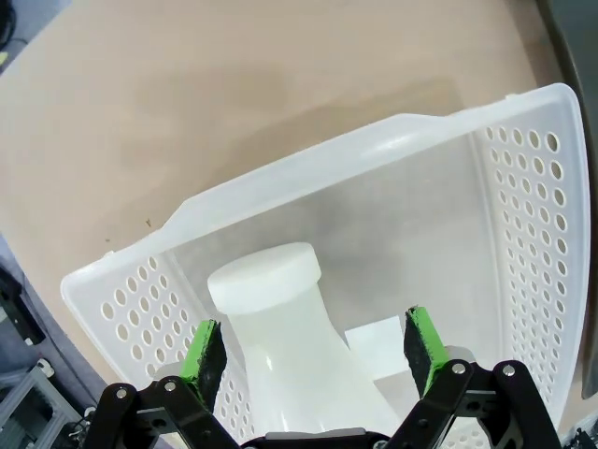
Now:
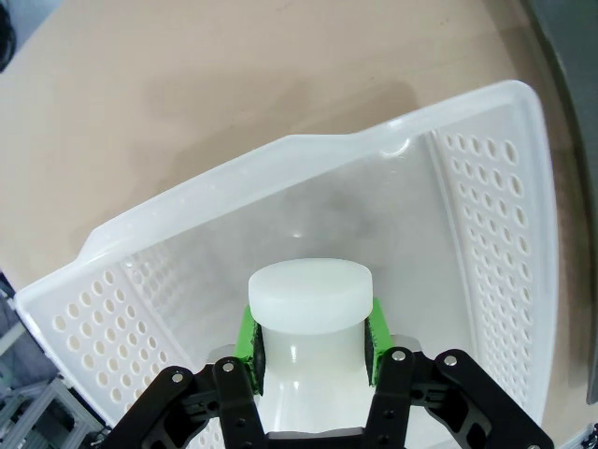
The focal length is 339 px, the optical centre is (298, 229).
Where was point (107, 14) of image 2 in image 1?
out of view
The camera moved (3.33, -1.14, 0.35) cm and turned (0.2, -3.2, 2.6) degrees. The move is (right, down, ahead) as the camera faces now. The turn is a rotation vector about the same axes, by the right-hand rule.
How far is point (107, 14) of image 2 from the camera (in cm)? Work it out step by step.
Match in image 1: out of view, so can't triangulate
Depth ≈ 13.1 cm
